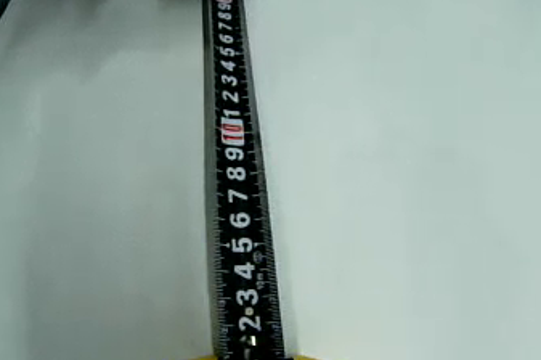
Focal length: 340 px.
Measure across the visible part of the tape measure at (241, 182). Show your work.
Physical size ≈ 2.1 cm
Endpoints: (209, 186), (263, 180)
Size in the image = √((263 − 209)² + (186 − 180)²) = 54 px
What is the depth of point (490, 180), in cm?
14.6
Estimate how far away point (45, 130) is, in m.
0.165
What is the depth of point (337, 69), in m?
0.170
